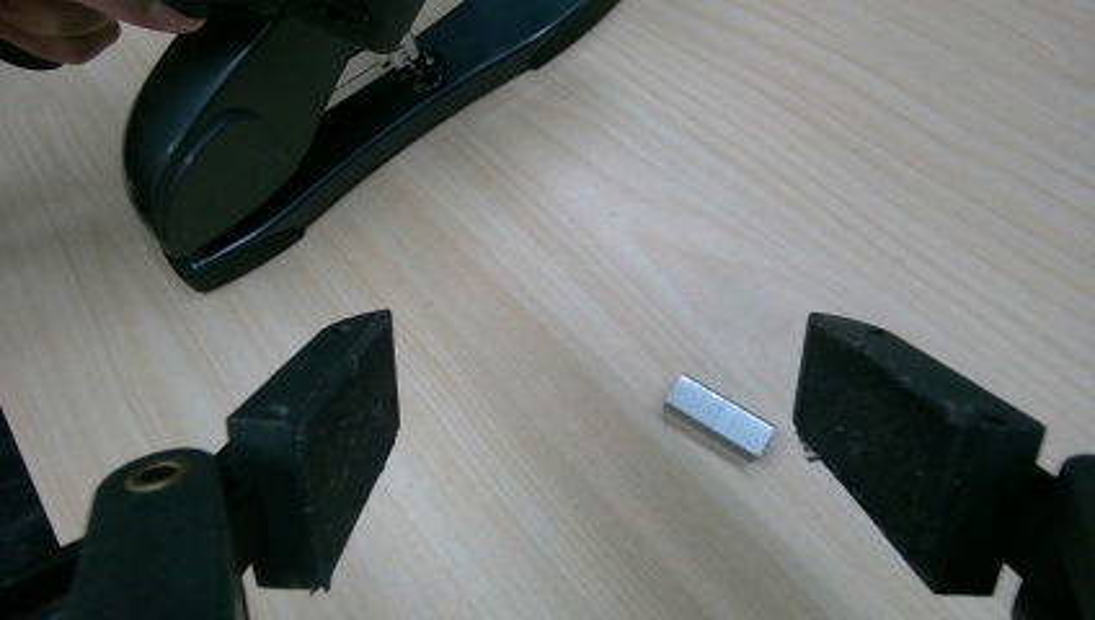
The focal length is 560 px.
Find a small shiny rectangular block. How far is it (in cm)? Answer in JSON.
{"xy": [698, 404], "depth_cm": 18.5}
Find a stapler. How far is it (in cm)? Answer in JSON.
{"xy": [272, 117], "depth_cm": 20.3}
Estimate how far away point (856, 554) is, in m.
0.171
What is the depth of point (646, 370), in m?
0.203
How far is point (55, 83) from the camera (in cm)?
30.5
